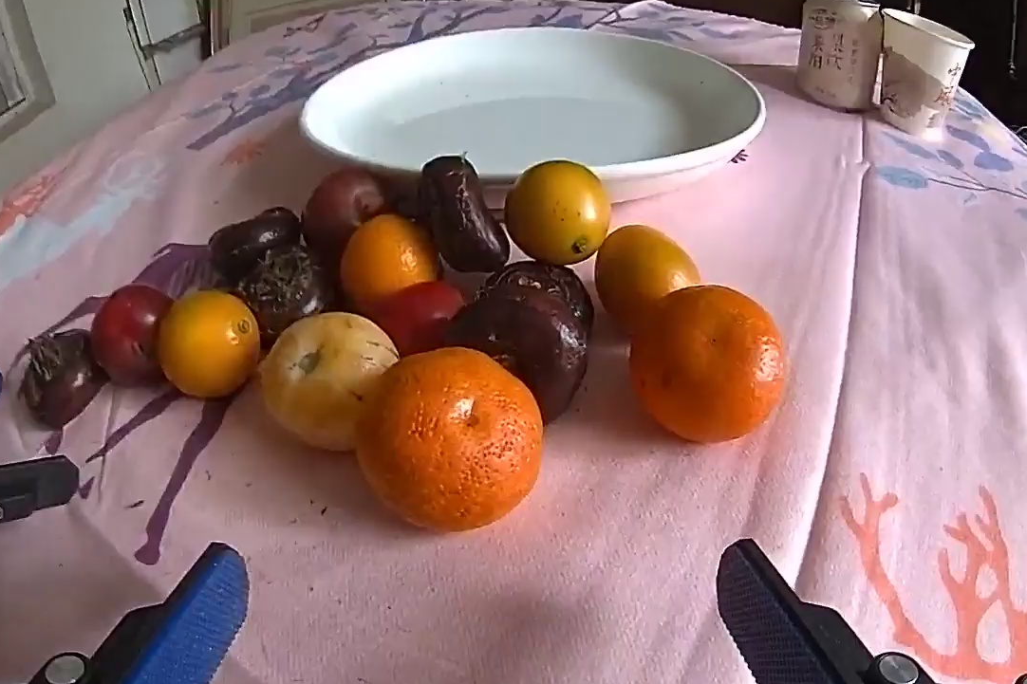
(1) Width across the orange at [451, 432], please. Tell me briefly.
Solution: I'd say 4.5 centimeters.
(2) What distance separates the paper cup at [925, 55] from the camera? Tell me briefly.
Solution: It's 26.2 centimeters away.
